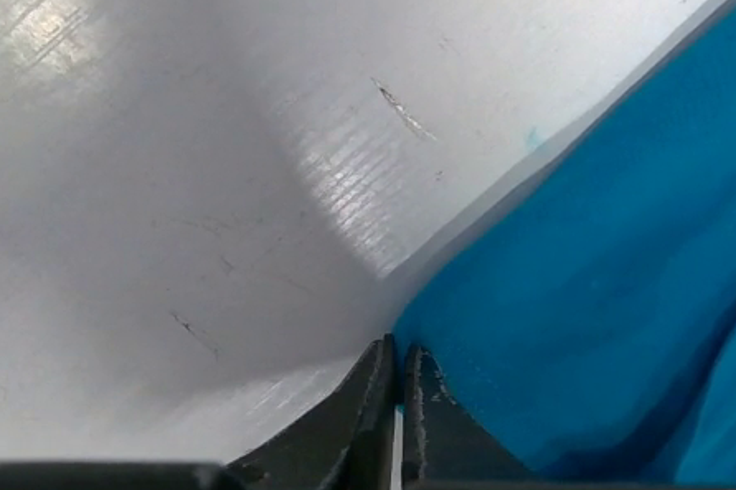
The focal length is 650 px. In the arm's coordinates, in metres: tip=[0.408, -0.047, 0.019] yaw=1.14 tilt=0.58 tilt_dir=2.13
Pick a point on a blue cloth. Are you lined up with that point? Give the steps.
Blue cloth: at (733, 268)
Going straight down, the gripper lands at: (390, 338)
Offset right in the image ~ 0.100 m
Offset up in the image ~ 0.008 m
Image right, in the arm's axes = (cos(yaw), sin(yaw)) = (cos(1.14), sin(1.14)) = (0.418, 0.909)
Image up, in the arm's axes = (-sin(yaw), cos(yaw)) = (-0.909, 0.418)
Move = offset right * image right + offset up * image up = 0.100 * (0.418, 0.909) + 0.008 * (-0.909, 0.418) = (0.035, 0.094) m
Target = tip + move = (0.408, -0.047) + (0.035, 0.094) = (0.443, 0.047) m
Distance to move = sqrt(0.035**2 + 0.094**2) = 0.100 m
Lined up (within 0.02 m)? 0.100 >= 0.02, so no
